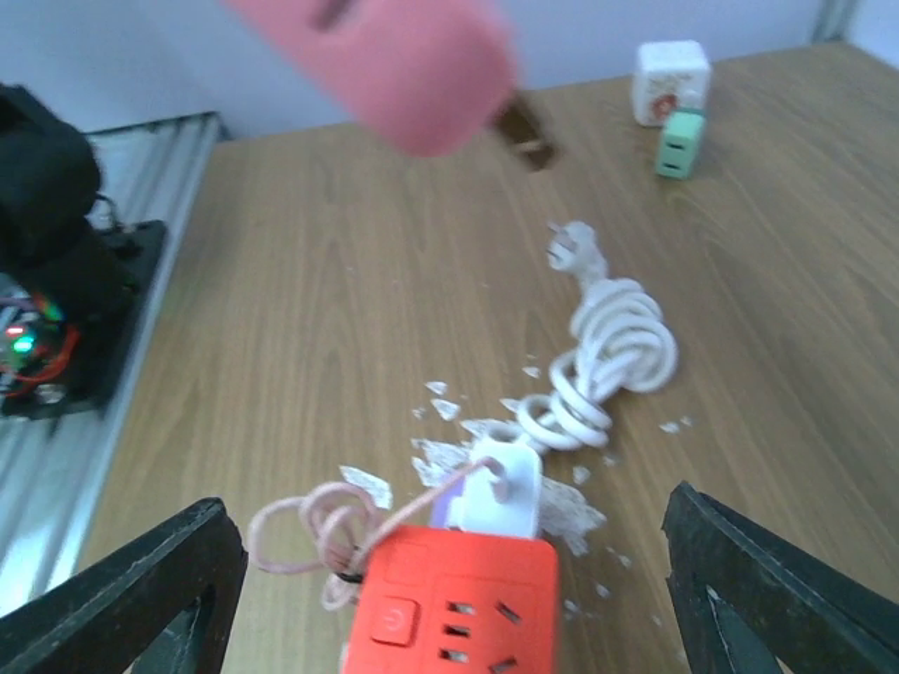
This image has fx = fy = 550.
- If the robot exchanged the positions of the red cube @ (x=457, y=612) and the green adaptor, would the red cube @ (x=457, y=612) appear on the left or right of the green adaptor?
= right
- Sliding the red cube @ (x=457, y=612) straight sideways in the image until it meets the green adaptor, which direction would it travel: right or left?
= right
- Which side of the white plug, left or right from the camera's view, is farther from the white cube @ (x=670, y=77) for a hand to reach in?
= left
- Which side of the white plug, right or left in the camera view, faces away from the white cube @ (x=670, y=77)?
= left
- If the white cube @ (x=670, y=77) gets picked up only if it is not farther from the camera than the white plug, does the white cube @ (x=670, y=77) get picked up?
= no
